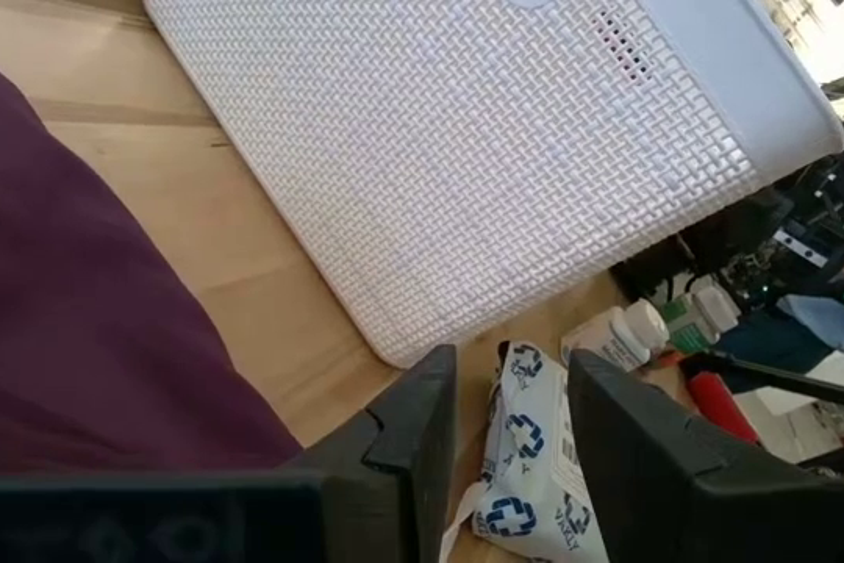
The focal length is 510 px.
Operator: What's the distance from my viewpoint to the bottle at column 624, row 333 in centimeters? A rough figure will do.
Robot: It's about 42 cm away.
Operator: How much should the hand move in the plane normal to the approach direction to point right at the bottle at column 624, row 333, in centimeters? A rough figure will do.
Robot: It's 11 cm right and 13 cm down in the gripper's frame.
